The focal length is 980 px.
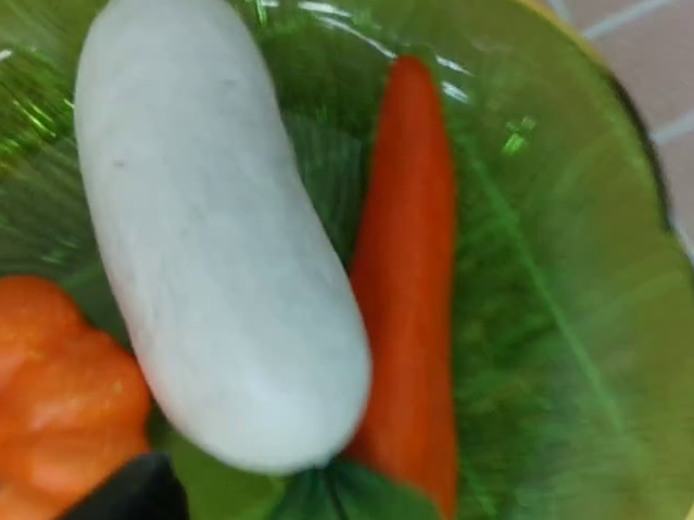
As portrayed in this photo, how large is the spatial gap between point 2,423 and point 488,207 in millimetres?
152

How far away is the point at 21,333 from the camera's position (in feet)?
0.784

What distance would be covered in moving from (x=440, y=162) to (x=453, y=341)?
5.6cm

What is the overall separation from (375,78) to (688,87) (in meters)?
0.110

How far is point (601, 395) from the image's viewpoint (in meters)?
0.289

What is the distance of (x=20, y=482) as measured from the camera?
229mm

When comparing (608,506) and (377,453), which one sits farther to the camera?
(608,506)

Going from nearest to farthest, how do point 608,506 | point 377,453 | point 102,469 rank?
point 102,469 → point 377,453 → point 608,506

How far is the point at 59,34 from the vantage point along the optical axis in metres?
0.282

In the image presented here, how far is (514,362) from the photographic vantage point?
0.977ft

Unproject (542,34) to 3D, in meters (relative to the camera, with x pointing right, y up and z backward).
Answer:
(0.055, 0.064, -0.274)

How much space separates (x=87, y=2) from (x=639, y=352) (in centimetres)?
18.6

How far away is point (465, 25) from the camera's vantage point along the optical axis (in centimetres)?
28.5

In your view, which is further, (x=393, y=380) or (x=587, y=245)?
(x=587, y=245)

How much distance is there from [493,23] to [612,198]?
6.1 cm

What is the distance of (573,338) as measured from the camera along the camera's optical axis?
29.5 cm

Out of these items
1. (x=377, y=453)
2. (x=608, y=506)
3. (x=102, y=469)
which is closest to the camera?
(x=102, y=469)

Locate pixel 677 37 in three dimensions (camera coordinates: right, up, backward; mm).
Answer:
(113, 77, -330)

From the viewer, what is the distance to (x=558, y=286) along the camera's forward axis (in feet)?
0.975

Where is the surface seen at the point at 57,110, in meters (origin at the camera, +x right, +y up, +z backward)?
(-0.081, 0.042, -0.288)

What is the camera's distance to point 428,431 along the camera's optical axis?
0.264 m

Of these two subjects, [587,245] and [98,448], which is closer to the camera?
[98,448]

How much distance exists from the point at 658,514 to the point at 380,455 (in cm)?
8.3
